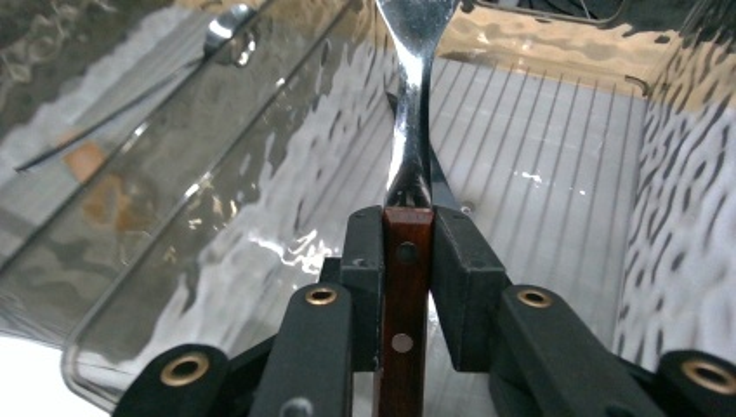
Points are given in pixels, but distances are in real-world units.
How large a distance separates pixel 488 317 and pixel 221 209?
0.099 meters

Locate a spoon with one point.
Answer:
(228, 26)

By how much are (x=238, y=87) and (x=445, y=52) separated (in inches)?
5.78

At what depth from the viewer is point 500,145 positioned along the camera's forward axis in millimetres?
210

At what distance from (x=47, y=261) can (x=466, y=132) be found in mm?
196

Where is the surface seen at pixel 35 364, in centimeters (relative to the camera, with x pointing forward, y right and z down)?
(17.1, -15.2, 7.0)

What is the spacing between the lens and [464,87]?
237 millimetres

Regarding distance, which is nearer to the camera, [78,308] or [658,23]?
[78,308]

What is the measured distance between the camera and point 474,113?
0.224 meters

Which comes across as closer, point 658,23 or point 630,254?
point 630,254

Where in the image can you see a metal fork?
(412, 131)

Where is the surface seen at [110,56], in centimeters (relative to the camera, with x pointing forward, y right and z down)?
(26.4, -18.2, -10.9)

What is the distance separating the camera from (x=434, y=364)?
155 millimetres

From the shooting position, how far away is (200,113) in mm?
157

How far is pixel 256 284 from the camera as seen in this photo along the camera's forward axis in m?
0.172

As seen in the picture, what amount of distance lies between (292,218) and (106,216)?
0.249 ft

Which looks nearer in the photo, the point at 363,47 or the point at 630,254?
the point at 630,254

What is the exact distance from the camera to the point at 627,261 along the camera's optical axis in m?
0.168

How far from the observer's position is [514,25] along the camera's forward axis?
0.231 metres
